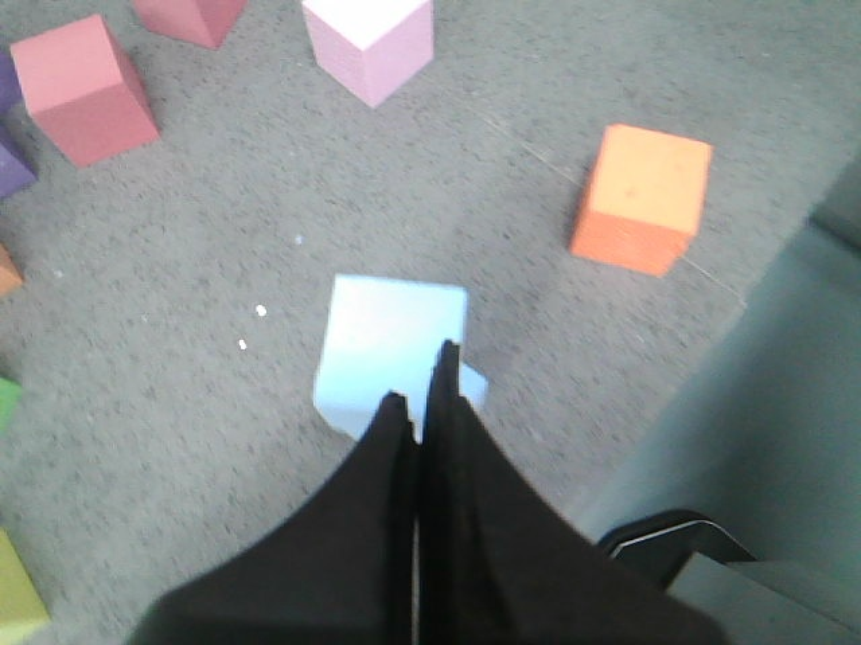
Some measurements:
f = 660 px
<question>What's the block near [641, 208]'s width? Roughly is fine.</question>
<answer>0.06 m</answer>
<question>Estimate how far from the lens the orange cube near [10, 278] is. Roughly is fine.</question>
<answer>0.42 m</answer>
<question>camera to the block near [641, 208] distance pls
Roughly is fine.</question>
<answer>0.37 m</answer>
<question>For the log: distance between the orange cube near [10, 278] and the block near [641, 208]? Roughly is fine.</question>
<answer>0.39 m</answer>
